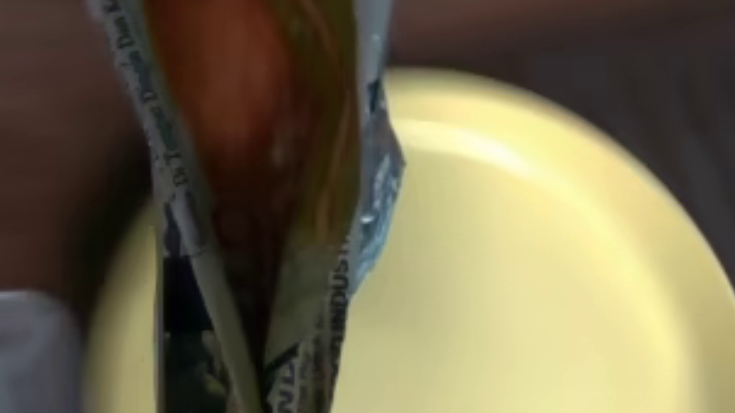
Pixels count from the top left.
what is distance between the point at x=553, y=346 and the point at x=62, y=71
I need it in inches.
That's roughly 7.5in.
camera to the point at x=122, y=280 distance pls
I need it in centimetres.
Approximately 23.8cm.
